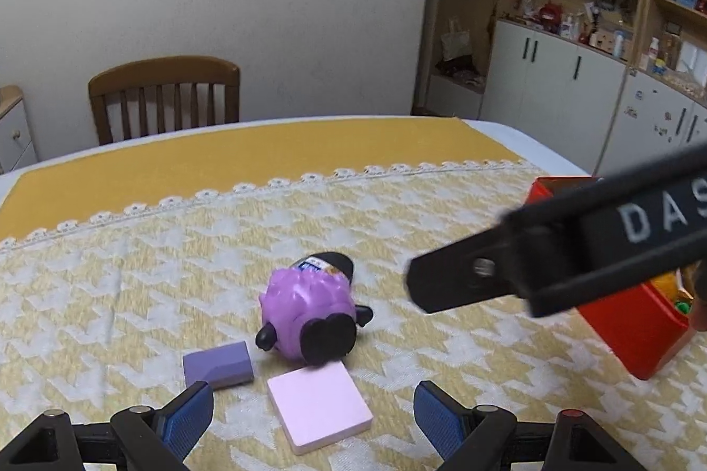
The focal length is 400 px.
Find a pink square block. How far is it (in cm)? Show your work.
Position in the image: (319, 404)
Opposite edges: (280, 419), (357, 389)
Span in the image = sqrt((357 - 280)^2 + (419 - 389)^2) = 83 px
Actual span: about 4.1 cm
Depth = focal length * actual span / span in the image = 400 * 4.1 / 83 = 19.8 cm
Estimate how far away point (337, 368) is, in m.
0.206
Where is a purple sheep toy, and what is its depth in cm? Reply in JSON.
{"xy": [310, 314], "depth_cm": 19.7}
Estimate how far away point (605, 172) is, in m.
1.615
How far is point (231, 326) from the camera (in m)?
0.240
